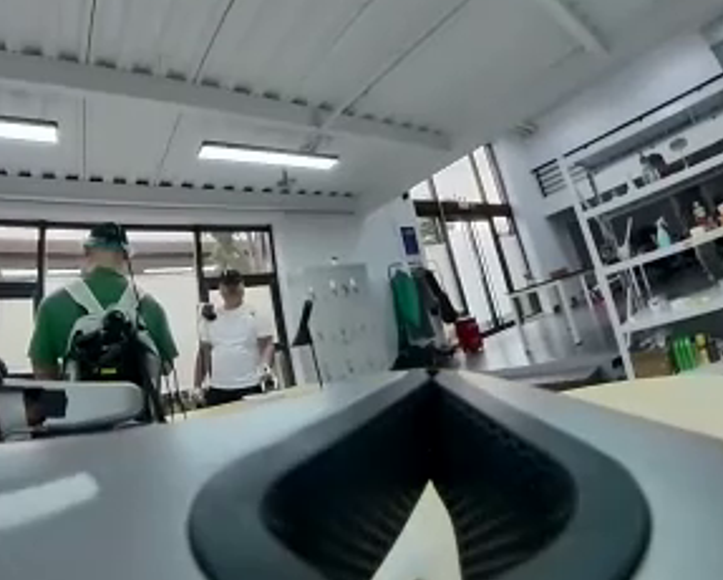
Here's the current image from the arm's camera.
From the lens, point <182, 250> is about 424.8 cm away.
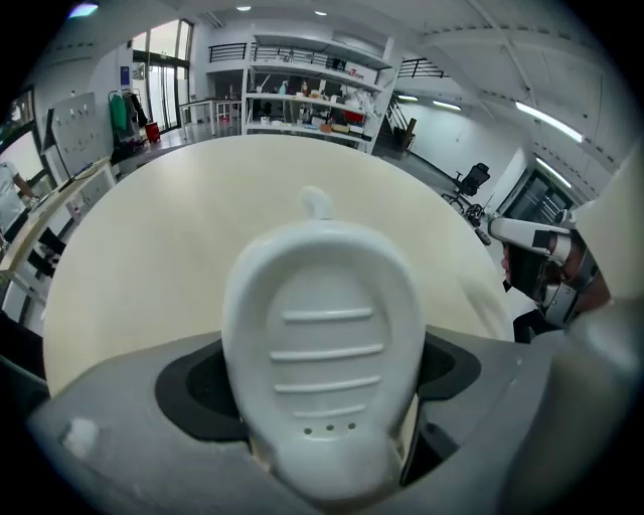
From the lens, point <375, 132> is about 201.1 cm away.
